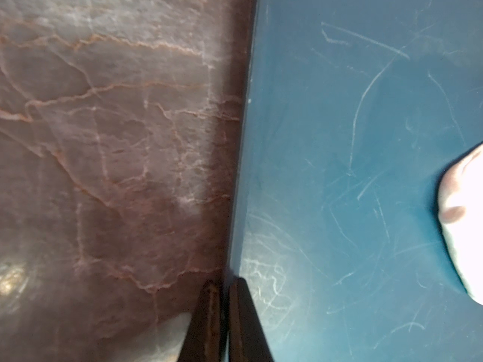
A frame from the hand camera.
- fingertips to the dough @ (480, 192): 14 cm
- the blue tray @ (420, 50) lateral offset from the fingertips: 9 cm to the right
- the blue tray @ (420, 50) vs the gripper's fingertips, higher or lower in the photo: higher
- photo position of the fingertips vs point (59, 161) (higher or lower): lower
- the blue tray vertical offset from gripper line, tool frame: 7 cm up
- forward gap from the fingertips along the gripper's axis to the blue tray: 6 cm
